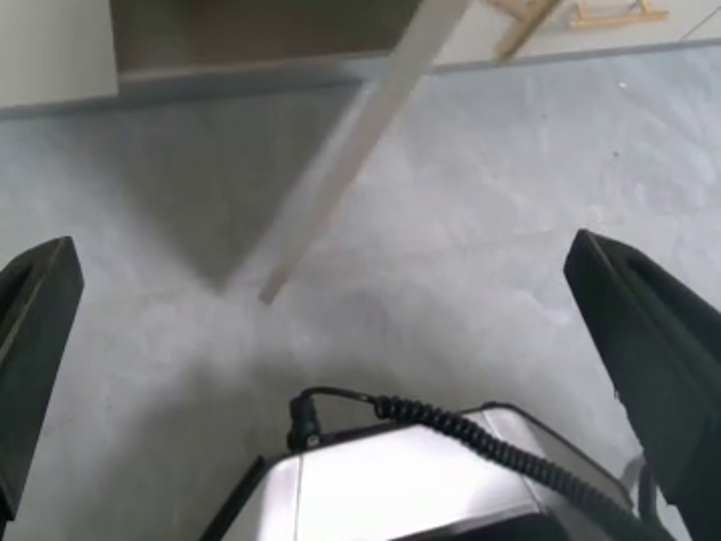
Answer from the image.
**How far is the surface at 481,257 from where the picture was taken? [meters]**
Approximately 0.966m.

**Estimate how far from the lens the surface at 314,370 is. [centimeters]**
About 83.8cm from the camera.

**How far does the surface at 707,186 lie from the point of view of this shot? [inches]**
Its depth is about 44.4in.

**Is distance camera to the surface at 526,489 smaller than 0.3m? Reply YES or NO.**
NO

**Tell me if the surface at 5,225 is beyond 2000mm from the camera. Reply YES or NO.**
NO

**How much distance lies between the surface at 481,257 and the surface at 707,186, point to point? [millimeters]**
roughly 431mm

